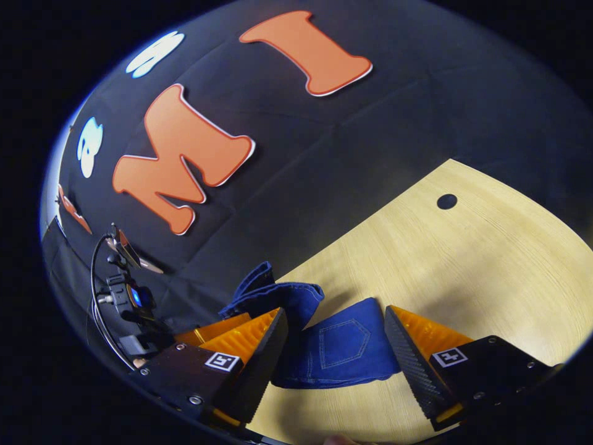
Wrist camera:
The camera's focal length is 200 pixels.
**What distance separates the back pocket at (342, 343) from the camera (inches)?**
11.5

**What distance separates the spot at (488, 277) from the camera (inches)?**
7.6

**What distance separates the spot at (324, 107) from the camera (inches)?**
13.1

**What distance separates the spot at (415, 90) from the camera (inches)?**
11.8

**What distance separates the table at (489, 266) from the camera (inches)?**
8.0

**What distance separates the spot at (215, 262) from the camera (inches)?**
23.1

